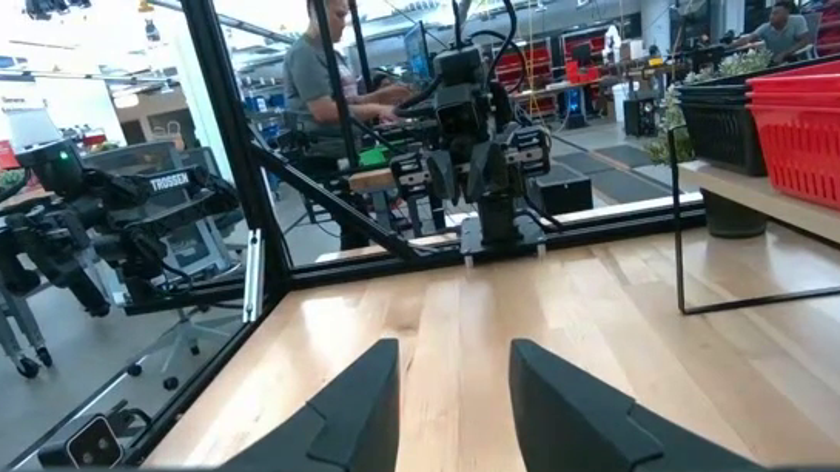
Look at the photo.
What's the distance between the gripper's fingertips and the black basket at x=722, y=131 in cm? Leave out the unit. 39
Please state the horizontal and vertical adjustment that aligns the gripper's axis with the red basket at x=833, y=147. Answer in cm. 21 to the right; 3 up
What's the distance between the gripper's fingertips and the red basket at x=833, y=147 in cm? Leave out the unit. 27
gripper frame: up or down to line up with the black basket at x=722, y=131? up
